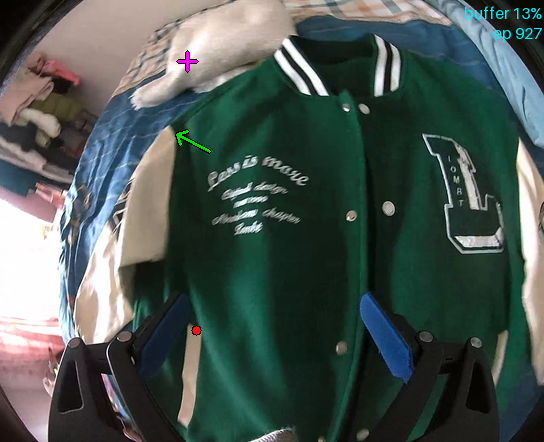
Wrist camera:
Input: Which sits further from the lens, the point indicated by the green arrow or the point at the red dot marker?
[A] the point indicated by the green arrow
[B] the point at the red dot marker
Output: A
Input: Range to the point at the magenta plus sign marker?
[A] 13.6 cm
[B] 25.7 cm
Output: B
